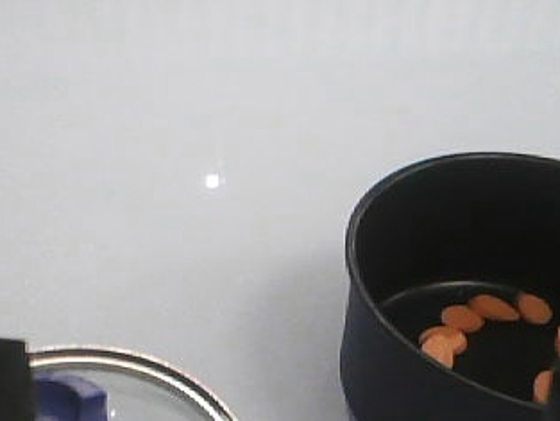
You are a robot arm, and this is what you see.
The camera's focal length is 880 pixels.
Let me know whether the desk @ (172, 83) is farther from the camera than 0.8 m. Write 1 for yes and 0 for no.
0
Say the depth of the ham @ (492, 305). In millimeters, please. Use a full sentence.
In camera coordinates, the ham @ (492, 305) has a depth of 465 mm.
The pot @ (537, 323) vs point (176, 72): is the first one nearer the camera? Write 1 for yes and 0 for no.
1
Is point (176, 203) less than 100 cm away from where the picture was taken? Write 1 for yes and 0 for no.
1
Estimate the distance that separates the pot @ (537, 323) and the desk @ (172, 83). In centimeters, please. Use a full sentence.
The 3D distance between the pot @ (537, 323) and the desk @ (172, 83) comes to 32.8 cm.
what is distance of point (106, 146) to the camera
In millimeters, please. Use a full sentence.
The camera sees point (106, 146) at a depth of 582 mm.
